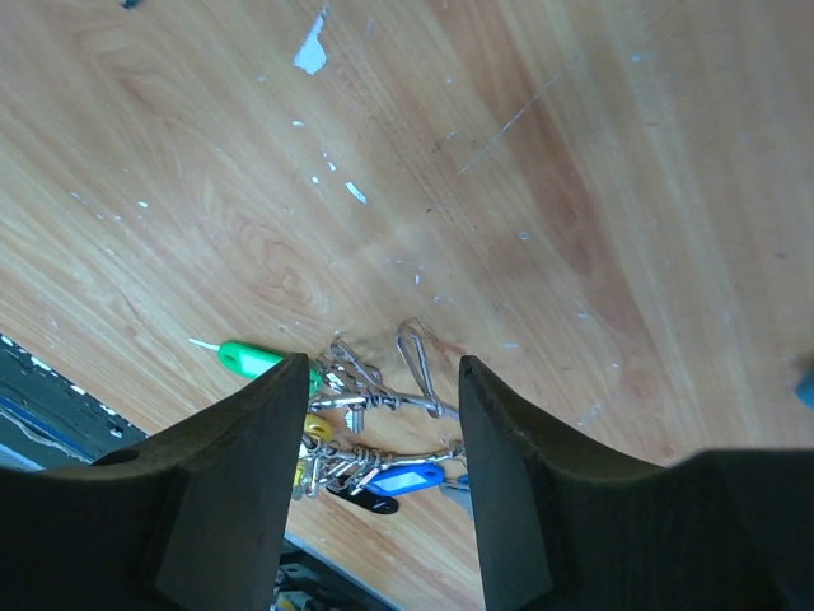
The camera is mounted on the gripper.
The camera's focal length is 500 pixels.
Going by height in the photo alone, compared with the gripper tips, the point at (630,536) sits lower.
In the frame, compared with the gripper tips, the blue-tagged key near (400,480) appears lower.
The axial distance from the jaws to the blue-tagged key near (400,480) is 0.018 m.
